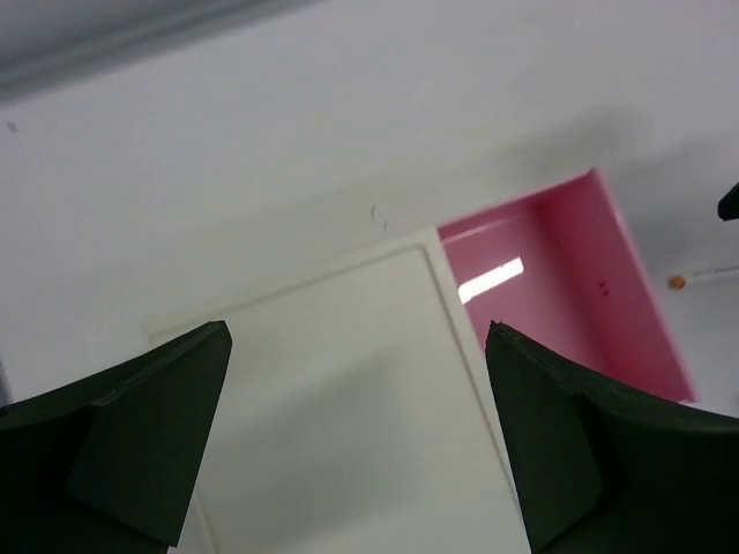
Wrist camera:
Please tell me whether the point at (353, 410) or the point at (177, 525) is farther from the camera. Answer: The point at (353, 410)
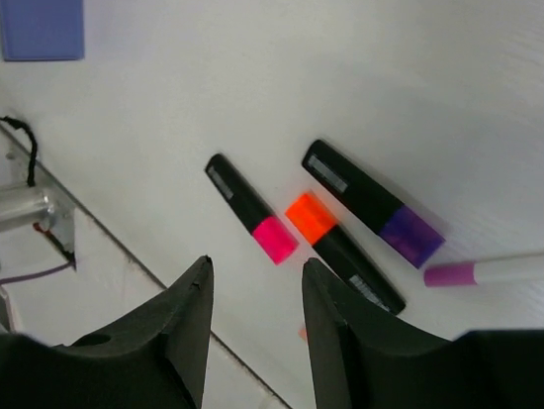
Please tell me whether the point at (147, 114) or the point at (533, 19) is farther from the camera. Answer: The point at (147, 114)
